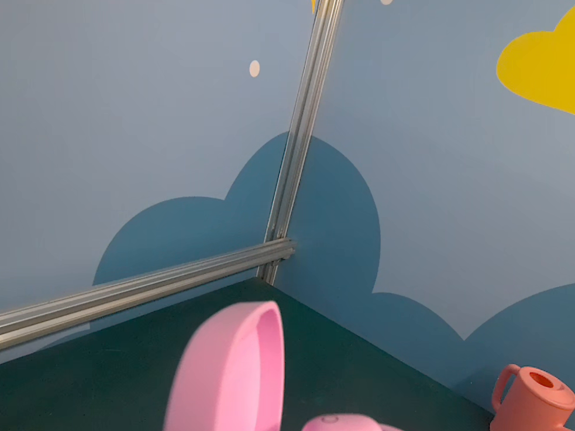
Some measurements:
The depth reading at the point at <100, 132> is 532 millimetres.
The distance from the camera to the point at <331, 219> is 815 millimetres.
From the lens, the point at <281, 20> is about 696 millimetres away.
